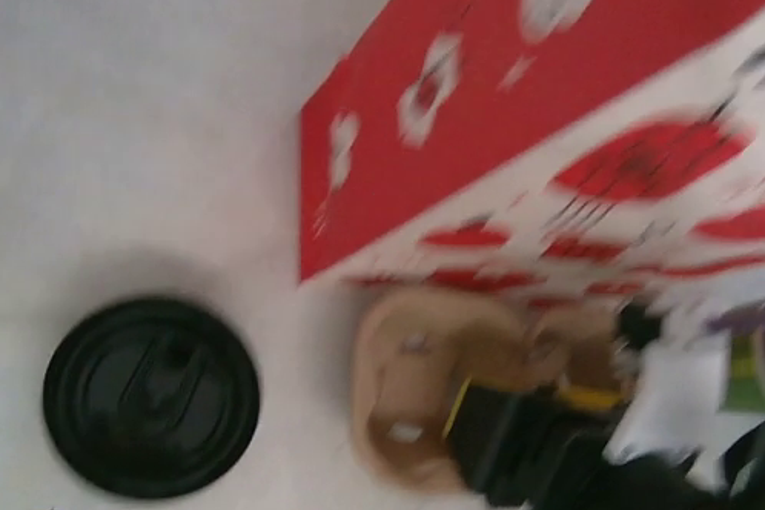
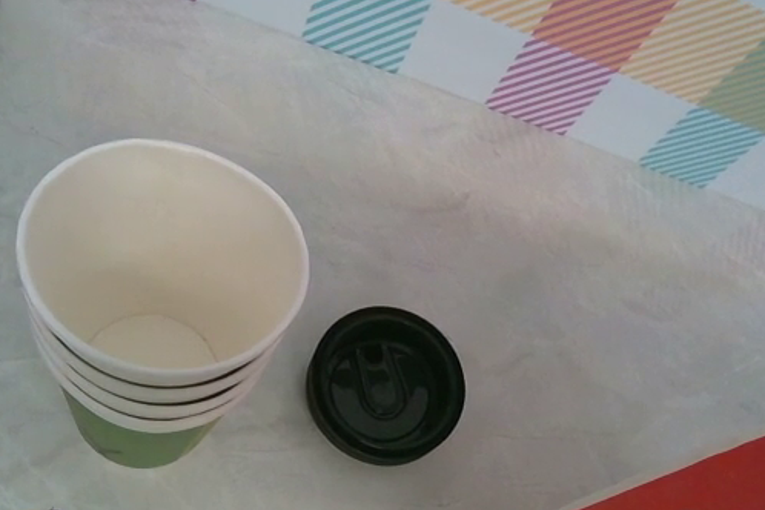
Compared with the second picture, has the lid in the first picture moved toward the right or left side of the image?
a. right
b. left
b.
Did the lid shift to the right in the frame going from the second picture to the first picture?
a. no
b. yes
a.
